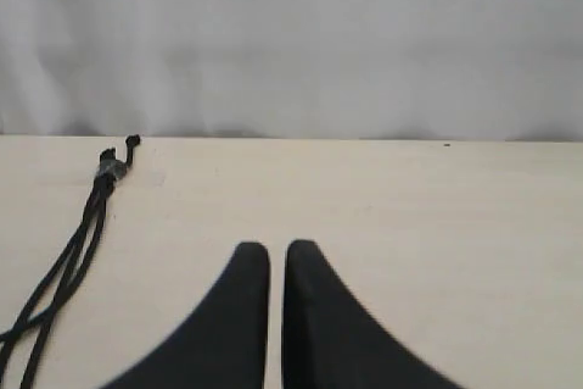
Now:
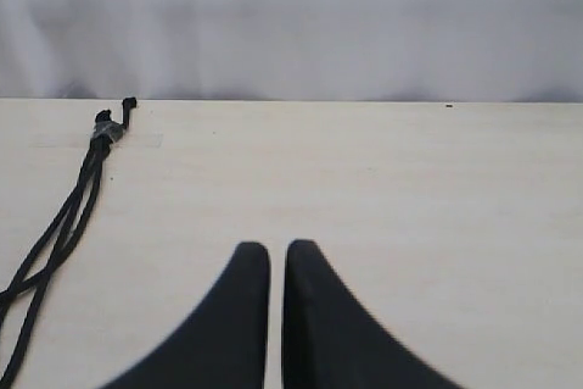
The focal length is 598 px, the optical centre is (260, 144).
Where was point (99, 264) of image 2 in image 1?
[102, 302]
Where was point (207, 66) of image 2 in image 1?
[209, 104]
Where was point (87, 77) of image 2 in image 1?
[91, 115]
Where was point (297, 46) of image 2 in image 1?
[298, 86]
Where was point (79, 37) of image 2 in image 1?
[85, 76]
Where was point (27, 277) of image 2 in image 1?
[32, 316]
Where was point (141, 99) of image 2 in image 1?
[145, 137]
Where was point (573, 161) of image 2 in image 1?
[570, 201]
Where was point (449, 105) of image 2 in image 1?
[447, 144]
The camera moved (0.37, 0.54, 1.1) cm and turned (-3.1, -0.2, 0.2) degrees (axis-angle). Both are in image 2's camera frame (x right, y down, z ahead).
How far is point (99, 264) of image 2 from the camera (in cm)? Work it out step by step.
Match in image 1: (102, 302)
Lens distortion: small
Corrected for the turn = (102, 302) rotated by (3.1, 0.2, -0.2) degrees = (107, 268)
Parallax in x = 107 - 99 = 8 px, too small to triangulate
Depth by eye ~ 47.0 cm
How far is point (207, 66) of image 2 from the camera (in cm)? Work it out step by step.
Match in image 1: (209, 104)
Lens distortion: small
Corrected for the turn = (209, 104) rotated by (3.1, 0.2, -0.2) degrees = (211, 72)
Parallax in y = 72 - 66 = 6 px, too small to triangulate
Depth by eye ~ 74.8 cm
